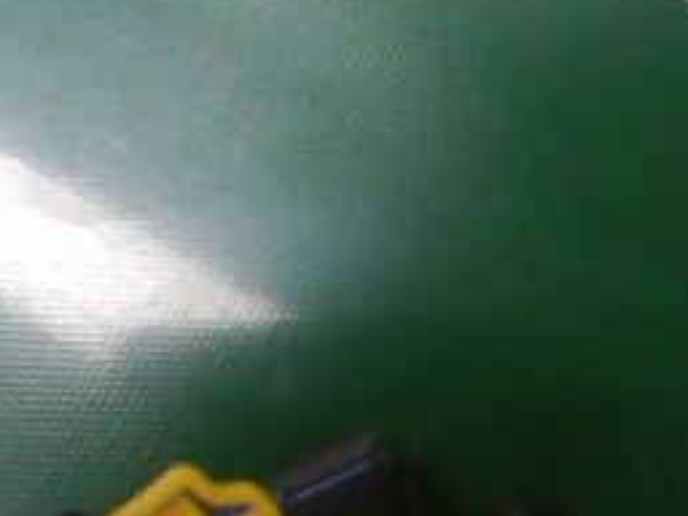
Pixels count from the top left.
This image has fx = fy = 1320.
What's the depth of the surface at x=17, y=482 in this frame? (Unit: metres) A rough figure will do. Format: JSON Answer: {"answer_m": 0.15}
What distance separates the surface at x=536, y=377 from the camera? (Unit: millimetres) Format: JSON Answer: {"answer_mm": 160}
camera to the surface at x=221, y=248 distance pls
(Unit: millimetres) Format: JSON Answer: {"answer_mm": 159}
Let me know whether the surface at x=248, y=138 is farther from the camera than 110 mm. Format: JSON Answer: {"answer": true}
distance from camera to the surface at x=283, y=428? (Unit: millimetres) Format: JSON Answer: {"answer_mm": 158}
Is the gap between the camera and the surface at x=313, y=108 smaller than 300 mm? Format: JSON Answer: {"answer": true}
